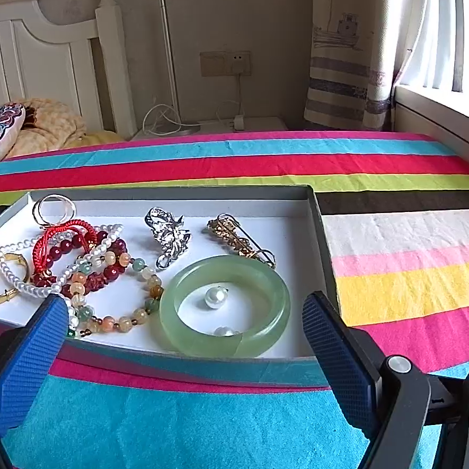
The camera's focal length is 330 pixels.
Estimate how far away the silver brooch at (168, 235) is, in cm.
27.6
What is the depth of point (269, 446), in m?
0.122
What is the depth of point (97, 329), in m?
0.191
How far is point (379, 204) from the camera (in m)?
0.287
